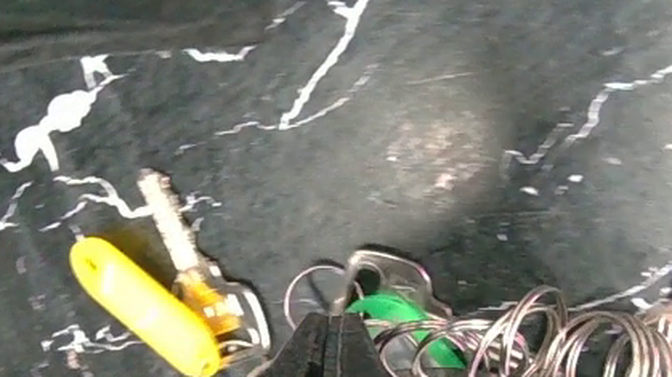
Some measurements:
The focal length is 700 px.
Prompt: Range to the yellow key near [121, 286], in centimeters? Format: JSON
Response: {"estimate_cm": 17.5}

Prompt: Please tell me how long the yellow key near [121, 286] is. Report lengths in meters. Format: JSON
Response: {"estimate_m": 0.050}

